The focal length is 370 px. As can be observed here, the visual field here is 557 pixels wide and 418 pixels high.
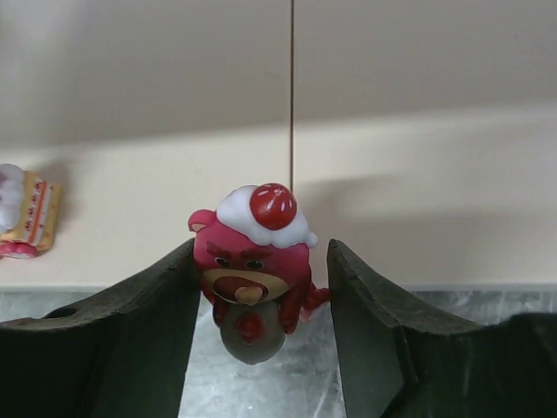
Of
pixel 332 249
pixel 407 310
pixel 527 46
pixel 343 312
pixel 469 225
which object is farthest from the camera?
pixel 527 46

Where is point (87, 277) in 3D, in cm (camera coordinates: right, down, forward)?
(-9.7, 3.5, 18.5)

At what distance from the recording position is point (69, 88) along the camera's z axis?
8.90 inches

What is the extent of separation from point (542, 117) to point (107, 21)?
0.259 m

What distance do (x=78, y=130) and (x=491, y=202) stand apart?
0.223 metres

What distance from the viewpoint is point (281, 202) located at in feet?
0.311

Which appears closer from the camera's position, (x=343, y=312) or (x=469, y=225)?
(x=343, y=312)

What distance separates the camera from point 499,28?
0.185 metres

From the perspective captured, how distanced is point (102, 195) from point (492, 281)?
194mm

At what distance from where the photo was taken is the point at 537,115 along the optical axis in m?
0.168

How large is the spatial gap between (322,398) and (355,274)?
0.100 meters

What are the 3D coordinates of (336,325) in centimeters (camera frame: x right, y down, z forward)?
(2.0, 3.9, 12.4)

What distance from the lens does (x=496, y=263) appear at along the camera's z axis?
0.153 m

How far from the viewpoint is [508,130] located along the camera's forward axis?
0.169 meters

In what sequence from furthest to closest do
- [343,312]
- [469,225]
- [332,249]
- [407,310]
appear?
[469,225] > [332,249] > [343,312] > [407,310]

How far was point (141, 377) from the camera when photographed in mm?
84

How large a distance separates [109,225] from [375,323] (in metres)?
0.160

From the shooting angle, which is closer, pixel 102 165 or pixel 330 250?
pixel 330 250

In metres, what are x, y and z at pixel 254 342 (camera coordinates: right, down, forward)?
(-0.008, 0.043, 0.119)

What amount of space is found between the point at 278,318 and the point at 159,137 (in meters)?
0.128

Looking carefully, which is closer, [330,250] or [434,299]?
[330,250]

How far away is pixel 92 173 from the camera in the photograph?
0.203 metres

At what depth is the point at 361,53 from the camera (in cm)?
19.6
